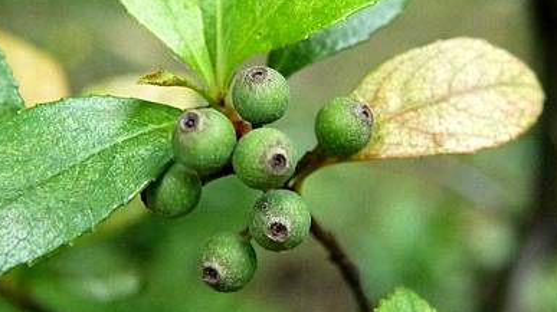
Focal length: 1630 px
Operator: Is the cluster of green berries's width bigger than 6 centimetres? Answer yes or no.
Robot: no
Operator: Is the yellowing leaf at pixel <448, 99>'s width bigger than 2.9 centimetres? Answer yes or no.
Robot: no
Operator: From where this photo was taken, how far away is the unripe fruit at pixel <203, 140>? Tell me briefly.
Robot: The camera is 19.3 centimetres from the unripe fruit at pixel <203, 140>.
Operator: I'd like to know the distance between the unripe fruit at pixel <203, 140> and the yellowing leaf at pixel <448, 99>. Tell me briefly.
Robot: Just about 4.2 centimetres.
